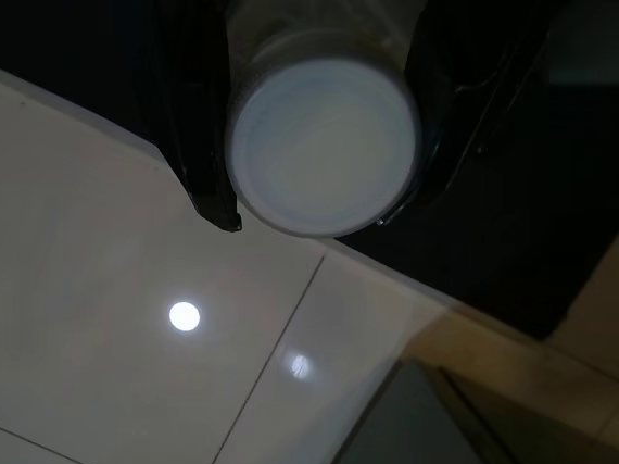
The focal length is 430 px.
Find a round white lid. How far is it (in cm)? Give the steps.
Location: (323, 135)
Opposite edges: (228, 142), (417, 151)
Apparent size = √((417 - 228)² + (151 - 142)²) = 189 px
True size ≈ 3.2 cm
Depth = focal length · true size / apparent size = 430 · 3.2 / 189 = 7.3 cm
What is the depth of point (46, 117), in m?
0.684
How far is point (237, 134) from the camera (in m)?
0.072
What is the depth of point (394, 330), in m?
0.780
